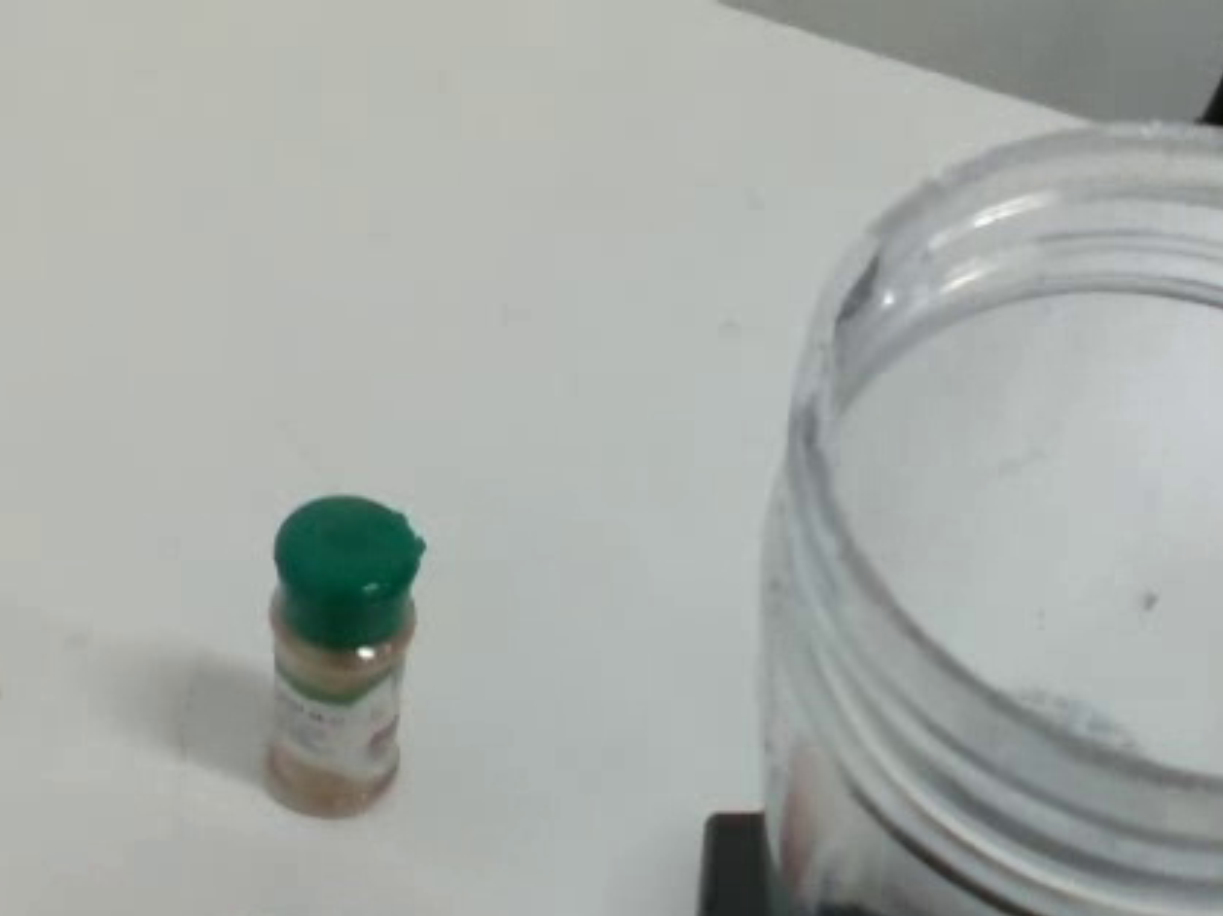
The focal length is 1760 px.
### Is the jar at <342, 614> too wide to fit between gripper fingers opened all the way to 5 centimetres? Yes or no?
no

### Is the green cap at <348, 552> narrow enough to go between the gripper's fingers at their full opening of 5.2 centimetres? Yes or no?
yes

